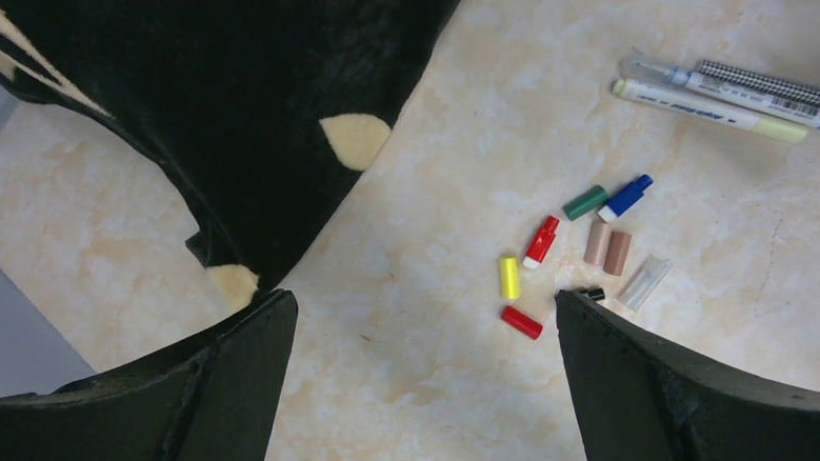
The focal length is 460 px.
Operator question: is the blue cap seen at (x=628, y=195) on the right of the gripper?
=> Yes
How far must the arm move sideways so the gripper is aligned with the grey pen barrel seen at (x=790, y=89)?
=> 23.7 cm to the right
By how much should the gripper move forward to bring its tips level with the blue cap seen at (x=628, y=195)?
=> 14.6 cm
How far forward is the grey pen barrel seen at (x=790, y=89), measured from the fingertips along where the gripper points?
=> 18.4 cm
